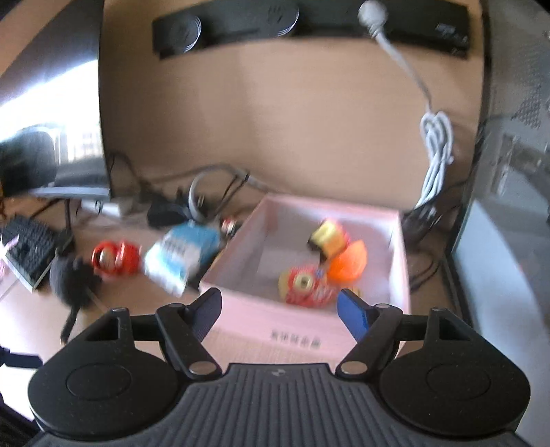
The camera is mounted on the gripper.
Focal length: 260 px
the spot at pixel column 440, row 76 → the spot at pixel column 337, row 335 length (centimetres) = 34.9
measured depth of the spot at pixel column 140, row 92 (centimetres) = 38.1
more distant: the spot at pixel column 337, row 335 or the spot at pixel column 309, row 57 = spot at pixel column 309, row 57
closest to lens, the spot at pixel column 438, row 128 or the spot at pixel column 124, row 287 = spot at pixel column 438, row 128
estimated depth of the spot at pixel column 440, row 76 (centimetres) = 24.8
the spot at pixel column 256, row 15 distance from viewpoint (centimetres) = 25.3
